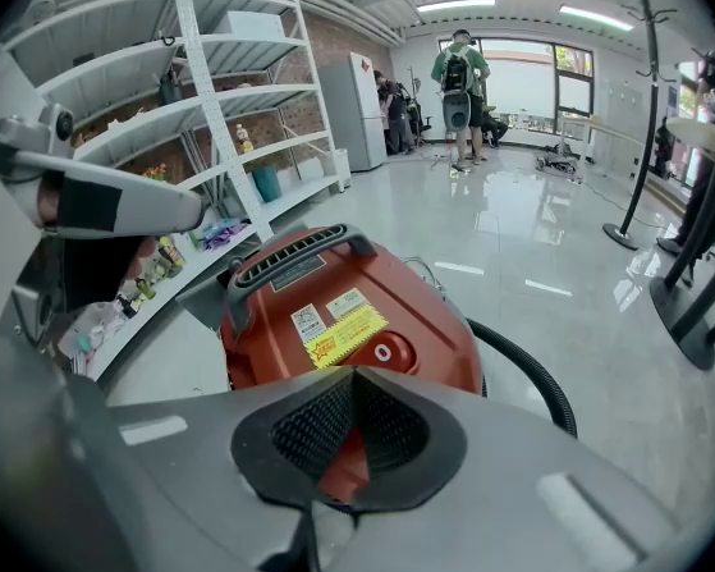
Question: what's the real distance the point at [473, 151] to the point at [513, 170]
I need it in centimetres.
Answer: approx 75.2 centimetres

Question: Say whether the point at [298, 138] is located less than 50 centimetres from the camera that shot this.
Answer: nope

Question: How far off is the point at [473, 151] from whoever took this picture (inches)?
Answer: I'd estimate 82.3 inches.

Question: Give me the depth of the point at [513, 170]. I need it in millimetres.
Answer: The camera is 1618 millimetres from the point at [513, 170].

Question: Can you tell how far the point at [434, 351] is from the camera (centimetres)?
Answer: Around 12.9 centimetres.

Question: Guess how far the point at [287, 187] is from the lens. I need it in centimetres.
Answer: Close to 172.9 centimetres.

